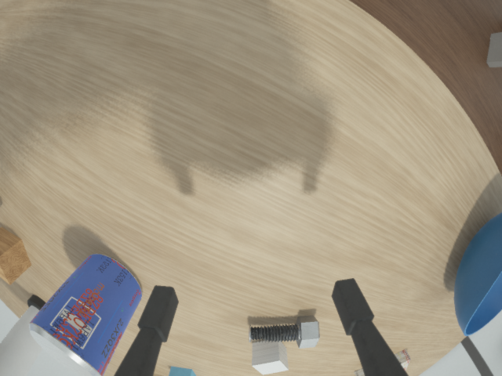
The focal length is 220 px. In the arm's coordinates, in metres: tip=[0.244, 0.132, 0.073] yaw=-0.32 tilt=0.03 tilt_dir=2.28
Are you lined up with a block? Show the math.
Block: pixel (16, 256)
Where the gripper would land: (255, 217)
Error right in the picture ≈ -0.339 m
Error up in the picture ≈ -0.065 m
Picture right, in the arm's axes = (cos(yaw), sin(yaw)) = (cos(-0.32), sin(-0.32)) = (0.949, -0.315)
Picture up, in the arm's axes = (-sin(yaw), cos(yaw)) = (0.315, 0.949)
Move = error right × picture right + error up × picture up = -0.339 × (0.949, -0.315) + (-0.065) × (0.315, 0.949) = (-0.342, 0.045) m
New position = tip + move = (0.244, 0.132) + (-0.342, 0.045) = (-0.098, 0.177) m
Length of the move = √((-0.342)² + 0.045²) = 0.345 m
Lined up (within 0.02 m)? 0.345 ≥ 0.02, so no
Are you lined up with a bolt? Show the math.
Bolt: pixel (297, 332)
Where the gripper would land: (255, 217)
Error right in the picture ≈ 0.040 m
Error up in the picture ≈ -0.123 m
Picture right, in the arm's axes = (cos(yaw), sin(yaw)) = (cos(-0.32), sin(-0.32)) = (0.949, -0.315)
Picture up, in the arm's axes = (-sin(yaw), cos(yaw)) = (0.315, 0.949)
Move = error right × picture right + error up × picture up = 0.040 × (0.949, -0.315) + (-0.123) × (0.315, 0.949) = (-0.001, -0.129) m
New position = tip + move = (0.244, 0.132) + (-0.001, -0.129) = (0.243, 0.003) m
Length of the move = √((-0.001)² + (-0.129)²) = 0.129 m
Lined up (within 0.02 m)? 0.129 ≥ 0.02, so no
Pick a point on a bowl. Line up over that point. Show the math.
Bowl: pixel (474, 277)
Where the gripper would land: (255, 217)
Error right in the picture ≈ 0.226 m
Error up in the picture ≈ -0.062 m
Picture right, in the arm's axes = (cos(yaw), sin(yaw)) = (cos(-0.32), sin(-0.32)) = (0.949, -0.315)
Picture up, in the arm's axes = (-sin(yaw), cos(yaw)) = (0.315, 0.949)
Move = error right × picture right + error up × picture up = 0.226 × (0.949, -0.315) + (-0.062) × (0.315, 0.949) = (0.195, -0.130) m
New position = tip + move = (0.244, 0.132) + (0.195, -0.130) = (0.439, 0.002) m
Length of the move = √(0.195² + (-0.130)²) = 0.234 m
Lined up before the move (within 0.02 m)? 0.234 ≥ 0.02, so no
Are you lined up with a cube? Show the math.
Cube: pixel (269, 356)
Where the gripper would land: (255, 217)
Error right in the picture ≈ 0.012 m
Error up in the picture ≈ -0.168 m
Picture right, in the arm's axes = (cos(yaw), sin(yaw)) = (cos(-0.32), sin(-0.32)) = (0.949, -0.315)
Picture up, in the arm's axes = (-sin(yaw), cos(yaw)) = (0.315, 0.949)
Move = error right × picture right + error up × picture up = 0.012 × (0.949, -0.315) + (-0.168) × (0.315, 0.949) = (-0.042, -0.163) m
New position = tip + move = (0.244, 0.132) + (-0.042, -0.163) = (0.202, -0.031) m
Length of the move = √((-0.042)² + (-0.163)²) = 0.168 m
Lined up (within 0.02 m)? 0.168 ≥ 0.02, so no
